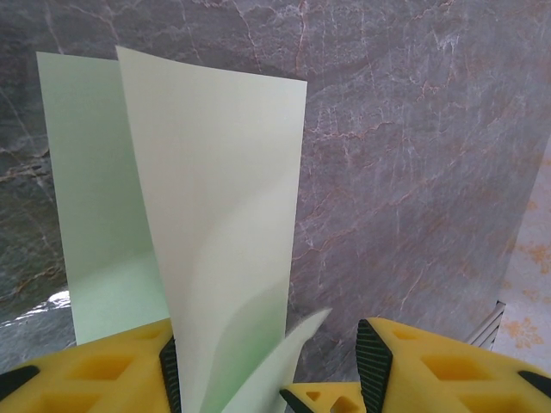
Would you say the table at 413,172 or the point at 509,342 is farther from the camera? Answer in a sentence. Depth comparison of the table at 413,172 and the point at 509,342: the farther is the point at 509,342.
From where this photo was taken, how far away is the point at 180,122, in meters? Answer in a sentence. From the viewpoint of this photo, the point at 180,122 is 0.109 m away.
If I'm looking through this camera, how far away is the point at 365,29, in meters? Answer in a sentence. Relative to the camera, the point at 365,29 sits at a depth of 0.156 m.
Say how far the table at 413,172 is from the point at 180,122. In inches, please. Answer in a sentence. The vector from the table at 413,172 to the point at 180,122 has a length of 6.7 in.
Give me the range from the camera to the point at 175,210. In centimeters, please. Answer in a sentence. In this image, the depth of the point at 175,210 is roughly 11.7 cm.
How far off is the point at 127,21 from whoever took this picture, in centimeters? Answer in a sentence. Seen from the camera, the point at 127,21 lies at a depth of 9.2 cm.
